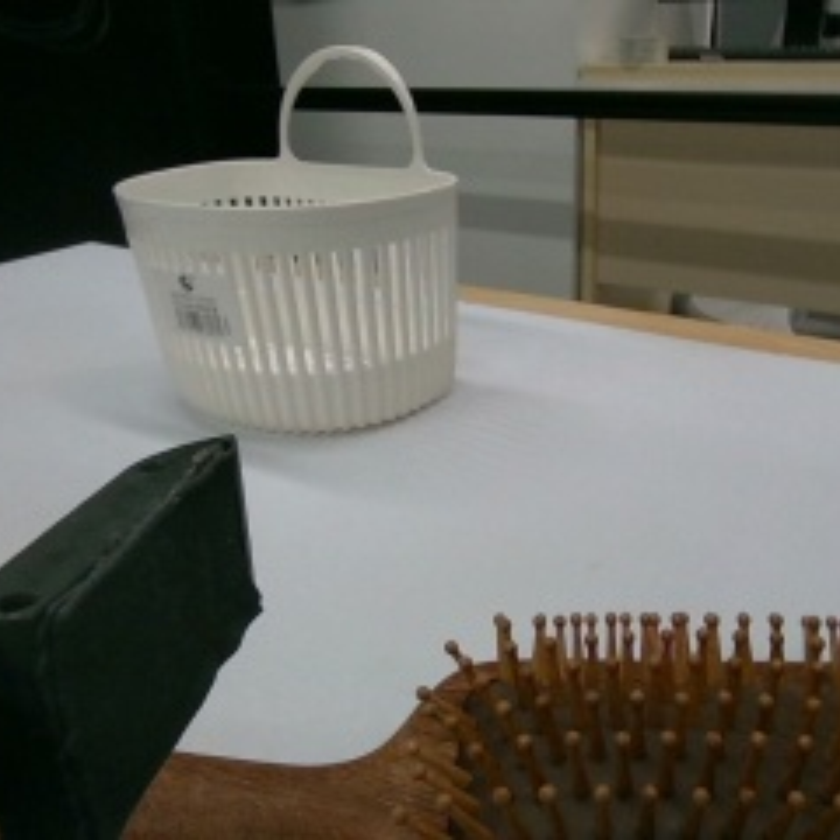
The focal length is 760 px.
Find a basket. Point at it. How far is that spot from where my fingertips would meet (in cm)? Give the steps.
Where the fingertips would meet: pixel (579, 464), depth ≈ 11.2 cm
Basket: pixel (292, 250), depth ≈ 29.4 cm
Ahead = object depth - fingertip depth = 29.4 - 11.2 = 18.2 cm
Right of the fingertips ≈ -9.7 cm
Down from the fingertips ≈ -7.2 cm
Straight-line distance = √(ahead² + right² + down²) = √(18.2² + (-9.7)² + (-7.2)²) = 21.8 cm
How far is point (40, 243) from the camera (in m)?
1.45
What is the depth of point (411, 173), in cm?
37.3
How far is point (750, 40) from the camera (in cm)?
172.0
